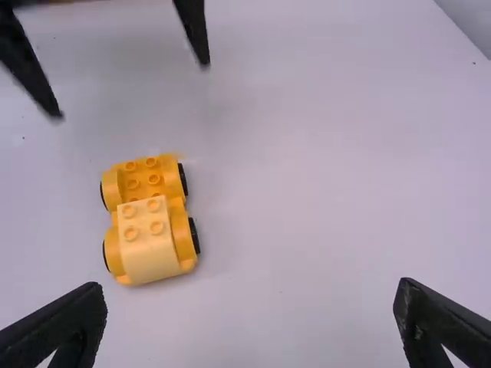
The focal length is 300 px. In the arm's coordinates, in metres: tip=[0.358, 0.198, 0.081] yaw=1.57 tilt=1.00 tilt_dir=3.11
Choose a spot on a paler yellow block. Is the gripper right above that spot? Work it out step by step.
Paler yellow block: pixel (146, 238)
Spot straight below the gripper: (240, 334)
Offset right in the picture ≈ -0.060 m
Offset up in the picture ≈ 0.051 m
Picture right, in the arm's axes = (cos(yaw), sin(yaw)) = (cos(1.57), sin(1.57)) = (0.001, 1.000)
Picture up, in the arm's axes = (-sin(yaw), cos(yaw)) = (-1.000, 0.001)
Move = offset right × picture right + offset up × picture up = -0.060 × (0.001, 1.000) + 0.051 × (-1.000, 0.001) = (-0.051, -0.060) m
Target = tip + move = (0.358, 0.198) + (-0.051, -0.060) = (0.307, 0.138) m
Distance to move = √((-0.051)² + (-0.060)²) = 0.079 m
Lined up (within 0.02 m)? 0.079 ≥ 0.02, so no
